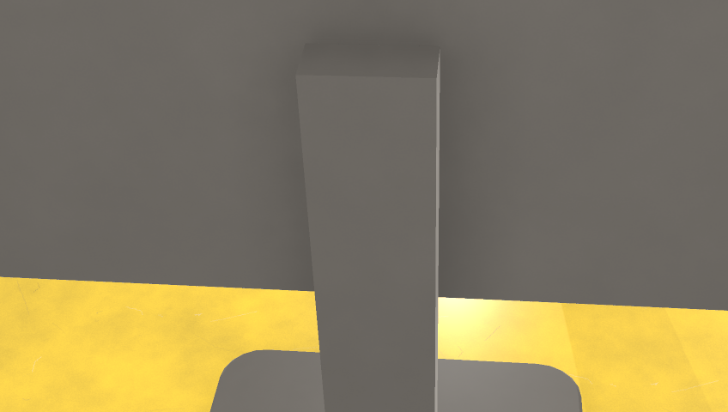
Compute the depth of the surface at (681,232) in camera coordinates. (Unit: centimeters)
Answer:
48.1
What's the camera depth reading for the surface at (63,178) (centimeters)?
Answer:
50.1
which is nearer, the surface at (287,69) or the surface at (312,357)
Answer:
surface at (287,69)
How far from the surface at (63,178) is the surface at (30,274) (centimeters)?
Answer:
6.8
